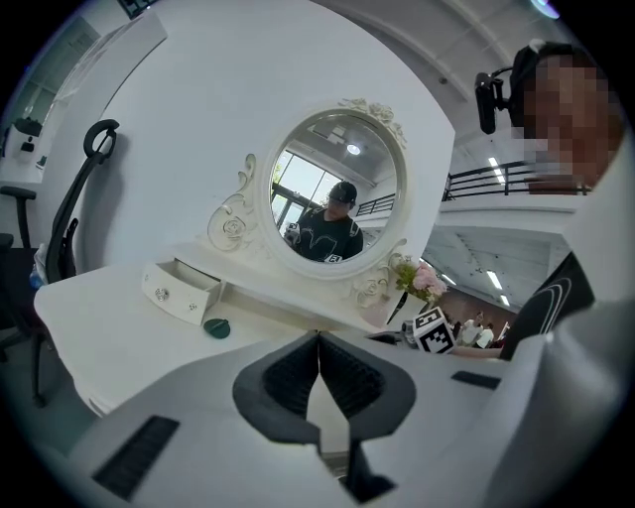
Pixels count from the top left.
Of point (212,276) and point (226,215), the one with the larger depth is point (226,215).
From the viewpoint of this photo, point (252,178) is 39.8 cm away.
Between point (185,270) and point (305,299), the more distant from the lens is point (305,299).
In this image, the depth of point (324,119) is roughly 42.0 cm.
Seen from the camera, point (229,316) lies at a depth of 32.4 cm.
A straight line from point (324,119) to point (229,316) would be 67.9 cm long.
